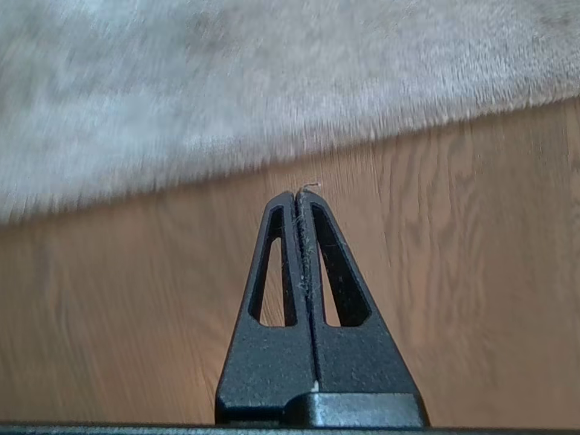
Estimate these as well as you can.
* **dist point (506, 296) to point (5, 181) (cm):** 60.4
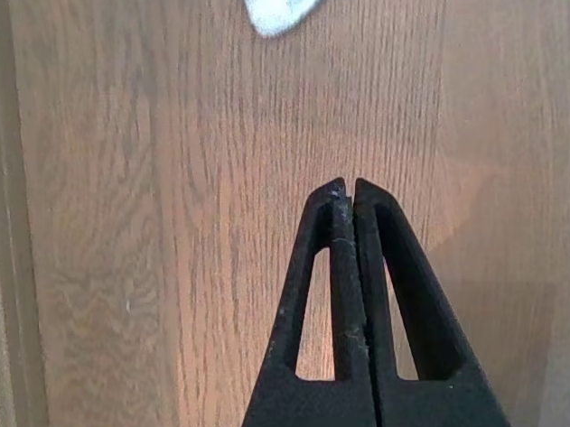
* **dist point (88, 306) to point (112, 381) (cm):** 8.2
